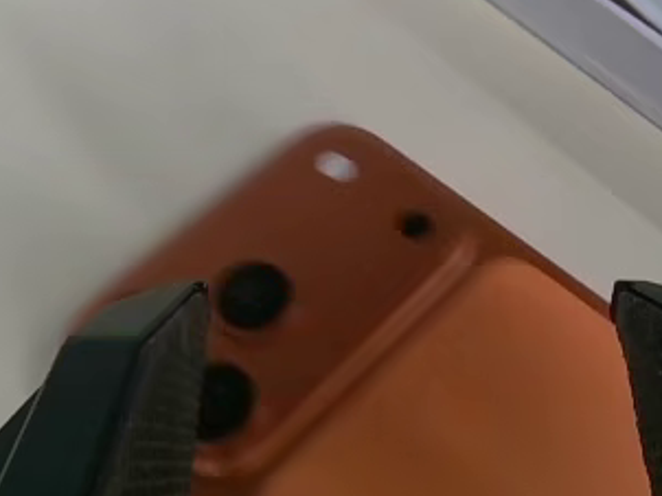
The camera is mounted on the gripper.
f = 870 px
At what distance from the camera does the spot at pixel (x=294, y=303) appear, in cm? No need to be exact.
about 16 centimetres
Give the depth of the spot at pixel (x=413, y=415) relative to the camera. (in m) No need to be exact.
about 0.15 metres
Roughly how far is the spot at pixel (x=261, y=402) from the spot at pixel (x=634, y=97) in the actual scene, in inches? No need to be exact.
about 5 inches
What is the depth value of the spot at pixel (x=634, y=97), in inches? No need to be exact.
about 8 inches
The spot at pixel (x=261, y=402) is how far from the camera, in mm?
about 151 millimetres
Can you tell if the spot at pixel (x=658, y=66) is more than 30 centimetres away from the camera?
no
